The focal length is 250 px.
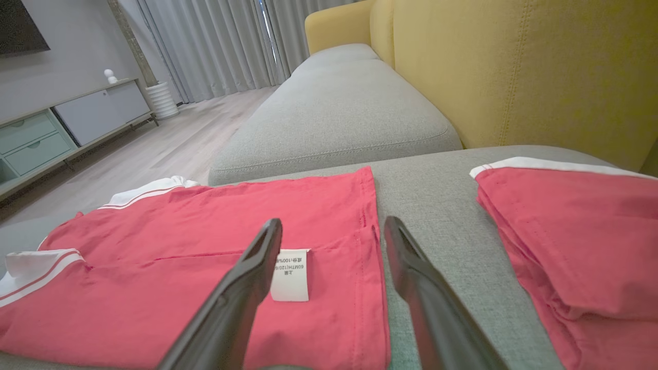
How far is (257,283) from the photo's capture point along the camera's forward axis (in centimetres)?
7.7

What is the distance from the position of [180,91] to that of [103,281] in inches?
161.26

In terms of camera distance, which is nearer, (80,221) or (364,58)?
(80,221)

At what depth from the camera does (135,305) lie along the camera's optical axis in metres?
0.185

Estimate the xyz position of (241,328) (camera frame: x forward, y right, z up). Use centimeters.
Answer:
(6.6, -2.3, -3.3)

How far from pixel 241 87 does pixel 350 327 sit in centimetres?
385.6

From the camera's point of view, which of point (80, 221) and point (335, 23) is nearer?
point (80, 221)

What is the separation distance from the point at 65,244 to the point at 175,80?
156.75 inches

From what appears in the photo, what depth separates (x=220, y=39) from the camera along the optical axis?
310.1 cm

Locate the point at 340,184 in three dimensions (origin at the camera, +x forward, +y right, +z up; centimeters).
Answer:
(29.4, 1.2, 2.4)

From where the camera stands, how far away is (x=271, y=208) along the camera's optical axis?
273mm

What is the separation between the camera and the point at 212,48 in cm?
315.8

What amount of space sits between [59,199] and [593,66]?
2.378 m

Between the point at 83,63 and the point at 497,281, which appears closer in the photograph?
the point at 497,281

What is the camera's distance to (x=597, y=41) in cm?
32.0

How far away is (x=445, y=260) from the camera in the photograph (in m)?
0.184

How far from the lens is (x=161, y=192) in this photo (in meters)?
0.351
